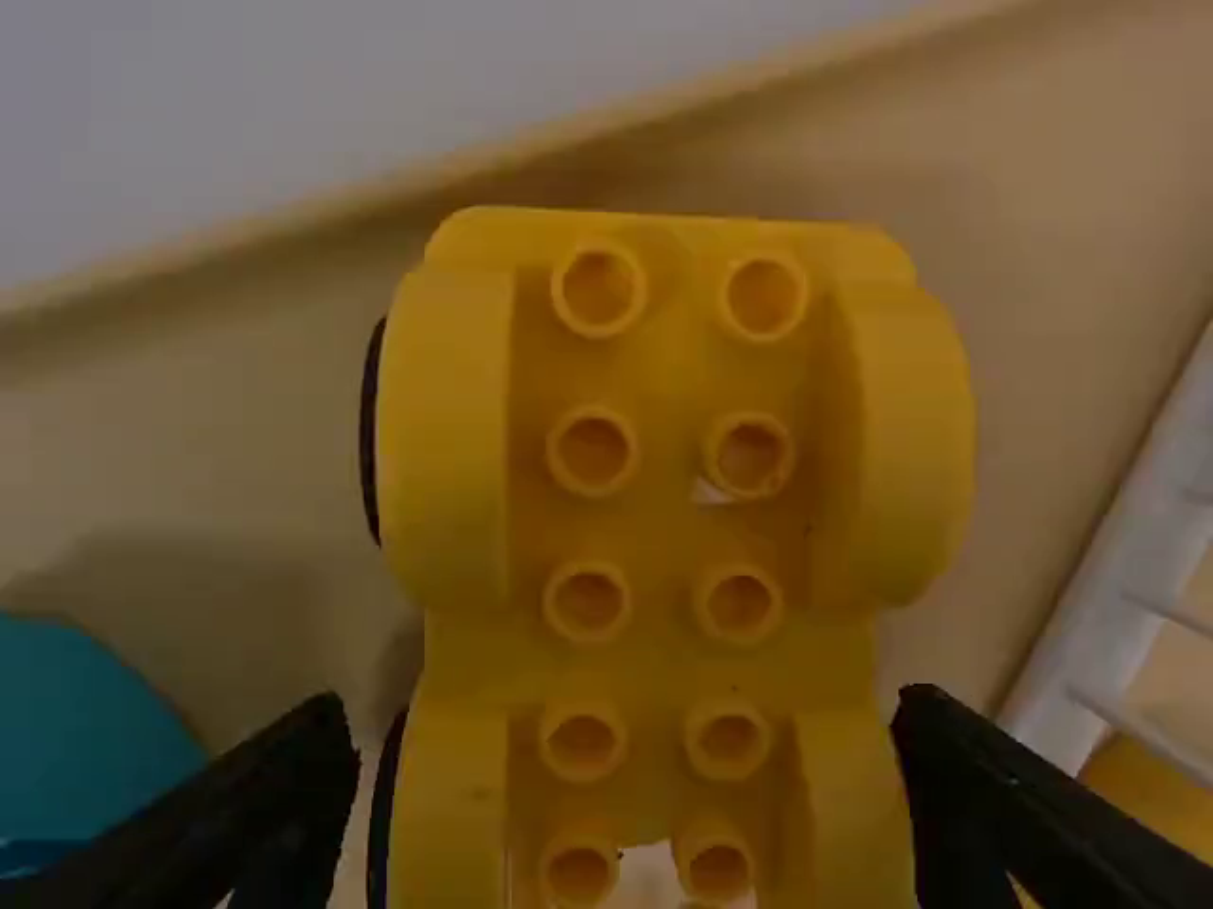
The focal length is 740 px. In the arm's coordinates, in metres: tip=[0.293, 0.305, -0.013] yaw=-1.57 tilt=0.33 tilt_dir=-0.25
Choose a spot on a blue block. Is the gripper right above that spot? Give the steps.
Blue block: at (76, 741)
Where the gripper would land: (626, 730)
Error right in the image ≈ -0.064 m
Error up in the image ≈ 0.004 m
Image right, in the arm's axes = (cos(yaw), sin(yaw)) = (cos(-1.57), sin(-1.57)) = (0.001, -1.000)
Image up, in the arm's axes = (-sin(yaw), cos(yaw)) = (1.000, 0.001)
Move = error right · image right + error up · image up = -0.064 · (0.001, -1.000) + 0.004 · (1.000, 0.001) = (0.004, 0.064) m
New position = tip + move = (0.293, 0.305) + (0.004, 0.064) = (0.297, 0.369) m
Distance to move = √(0.004² + 0.064²) = 0.064 m
Lined up (within 0.02 m)? 0.064 ≥ 0.02, so no
